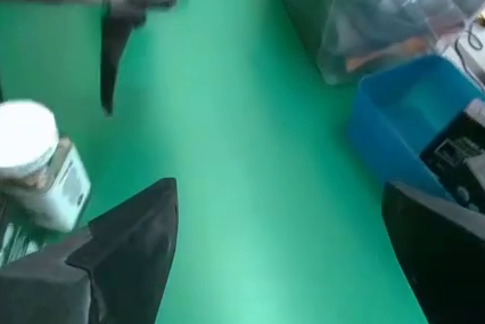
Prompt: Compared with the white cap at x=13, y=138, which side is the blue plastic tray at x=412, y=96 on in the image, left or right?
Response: Right

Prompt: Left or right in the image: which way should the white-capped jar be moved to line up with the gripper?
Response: Right

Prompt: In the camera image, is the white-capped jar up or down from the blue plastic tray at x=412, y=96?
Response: Down

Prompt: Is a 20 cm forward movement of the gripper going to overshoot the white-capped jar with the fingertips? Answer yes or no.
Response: Yes

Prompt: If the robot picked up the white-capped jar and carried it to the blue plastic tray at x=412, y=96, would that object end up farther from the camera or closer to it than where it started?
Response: Farther

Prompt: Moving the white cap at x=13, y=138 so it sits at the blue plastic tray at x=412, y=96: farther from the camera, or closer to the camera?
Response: Farther

